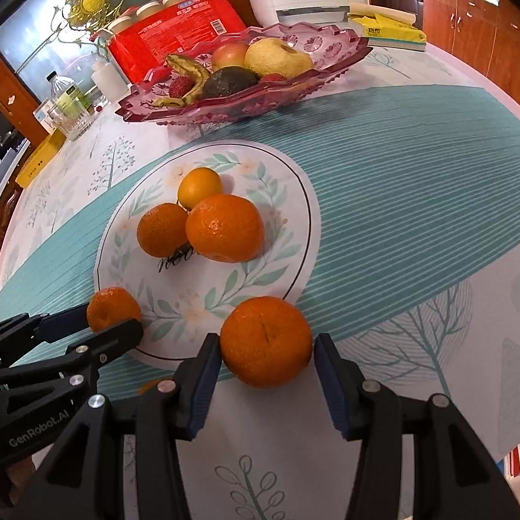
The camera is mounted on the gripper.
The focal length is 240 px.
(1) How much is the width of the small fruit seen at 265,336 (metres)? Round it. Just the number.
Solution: 0.04
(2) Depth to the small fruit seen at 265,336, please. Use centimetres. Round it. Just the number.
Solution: 10
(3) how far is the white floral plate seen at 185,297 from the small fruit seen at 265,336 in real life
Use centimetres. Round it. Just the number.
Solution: 8
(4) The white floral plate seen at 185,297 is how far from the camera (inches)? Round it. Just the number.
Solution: 6
